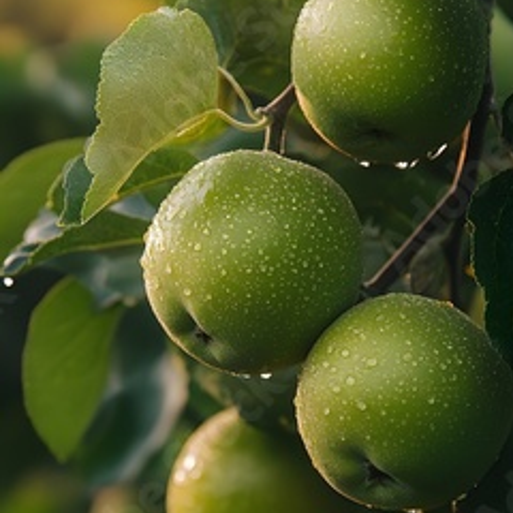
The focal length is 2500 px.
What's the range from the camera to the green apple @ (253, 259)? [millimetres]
772 millimetres.
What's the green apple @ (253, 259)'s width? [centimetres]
7.0 centimetres.
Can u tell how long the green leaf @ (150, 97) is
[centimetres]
7.3 centimetres.
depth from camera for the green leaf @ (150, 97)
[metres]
0.782 metres.
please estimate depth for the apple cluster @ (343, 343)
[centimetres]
77.7 centimetres.
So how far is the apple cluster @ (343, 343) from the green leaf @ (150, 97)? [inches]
3.8 inches.
